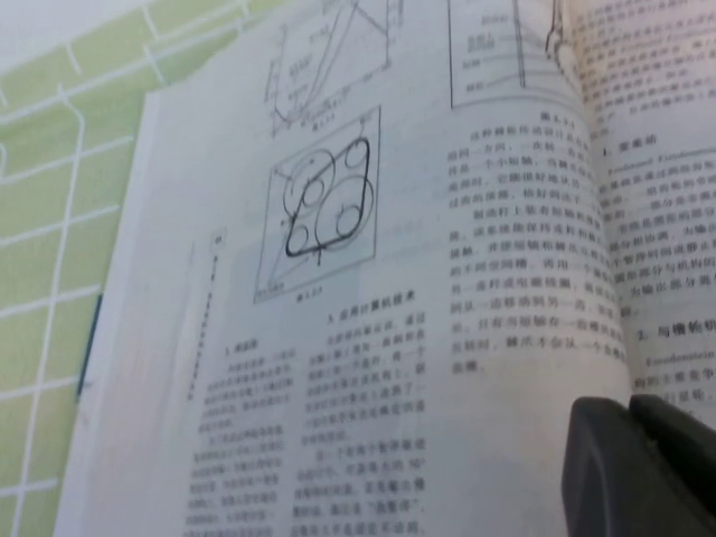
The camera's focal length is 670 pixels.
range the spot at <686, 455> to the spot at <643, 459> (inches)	0.3
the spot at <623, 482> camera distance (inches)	3.2
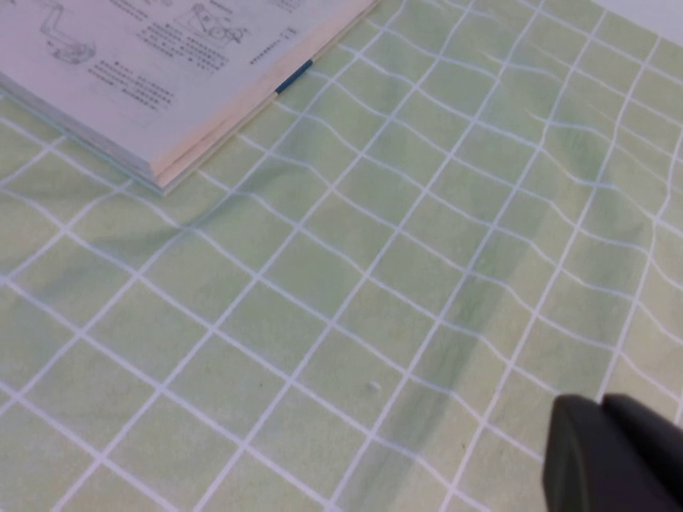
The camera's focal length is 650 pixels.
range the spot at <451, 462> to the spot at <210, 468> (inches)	4.5
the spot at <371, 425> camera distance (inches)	12.4
